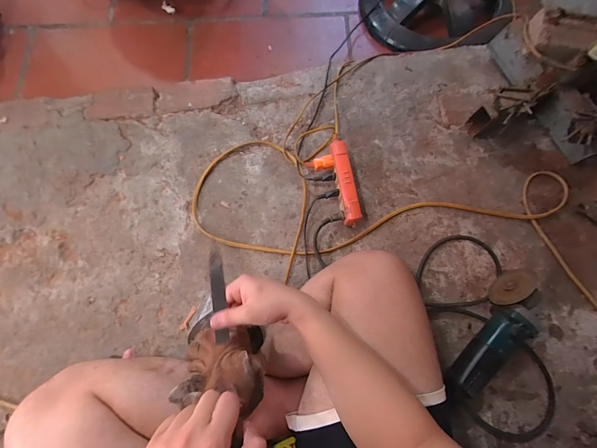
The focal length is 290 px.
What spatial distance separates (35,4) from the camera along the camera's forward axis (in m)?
0.913

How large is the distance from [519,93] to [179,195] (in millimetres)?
762

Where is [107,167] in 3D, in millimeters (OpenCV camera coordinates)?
(-472, -140, 711)

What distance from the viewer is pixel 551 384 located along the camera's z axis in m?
0.568

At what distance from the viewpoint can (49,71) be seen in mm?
851

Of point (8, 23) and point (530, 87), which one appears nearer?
point (530, 87)

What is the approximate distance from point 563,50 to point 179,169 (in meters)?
0.844

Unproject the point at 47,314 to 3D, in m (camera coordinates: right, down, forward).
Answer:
(-0.554, 0.199, 0.637)

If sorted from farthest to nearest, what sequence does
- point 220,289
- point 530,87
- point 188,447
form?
point 530,87 > point 220,289 > point 188,447

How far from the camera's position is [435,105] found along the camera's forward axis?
2.302 feet

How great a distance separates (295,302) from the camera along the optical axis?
38.1 centimetres

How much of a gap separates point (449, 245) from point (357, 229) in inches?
8.17

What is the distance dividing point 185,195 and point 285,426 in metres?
0.525

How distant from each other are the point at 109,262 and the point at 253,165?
1.327 feet

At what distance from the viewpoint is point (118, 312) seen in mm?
643

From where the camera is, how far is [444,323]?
0.613 metres

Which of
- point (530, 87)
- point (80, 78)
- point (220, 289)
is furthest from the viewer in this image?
point (80, 78)

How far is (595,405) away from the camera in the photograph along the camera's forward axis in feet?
1.811

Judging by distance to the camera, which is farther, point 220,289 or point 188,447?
point 220,289

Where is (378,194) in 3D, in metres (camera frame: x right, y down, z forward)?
(0.187, -0.070, 0.678)

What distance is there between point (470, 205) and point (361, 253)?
1.129 ft

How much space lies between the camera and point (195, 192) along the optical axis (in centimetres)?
69.4
